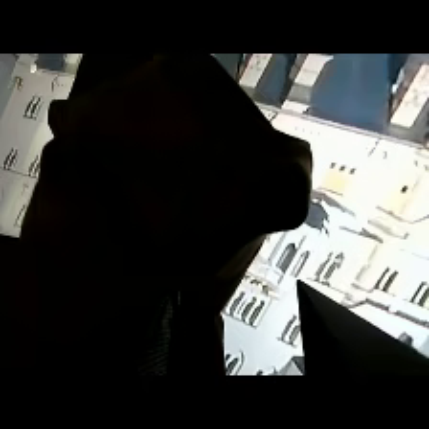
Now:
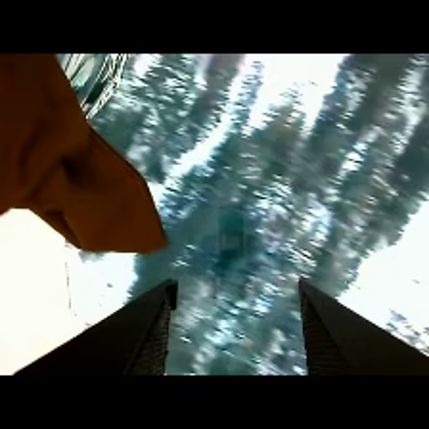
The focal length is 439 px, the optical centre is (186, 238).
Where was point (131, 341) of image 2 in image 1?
on the gripper
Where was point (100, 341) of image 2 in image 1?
on the gripper
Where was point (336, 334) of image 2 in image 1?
on the gripper
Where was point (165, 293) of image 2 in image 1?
on the gripper
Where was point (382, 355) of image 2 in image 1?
on the gripper
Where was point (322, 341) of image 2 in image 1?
on the gripper
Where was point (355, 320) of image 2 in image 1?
on the gripper
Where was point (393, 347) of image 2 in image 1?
on the gripper
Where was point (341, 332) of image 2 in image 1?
on the gripper
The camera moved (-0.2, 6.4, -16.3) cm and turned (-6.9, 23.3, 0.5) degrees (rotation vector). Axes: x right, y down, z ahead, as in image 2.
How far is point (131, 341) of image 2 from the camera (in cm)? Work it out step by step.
Match in image 1: it moves with the camera, so can't triangulate
Estimated depth ≈ 11.4 cm
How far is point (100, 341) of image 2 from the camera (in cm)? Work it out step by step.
Match in image 1: it moves with the camera, so can't triangulate
Estimated depth ≈ 11.3 cm
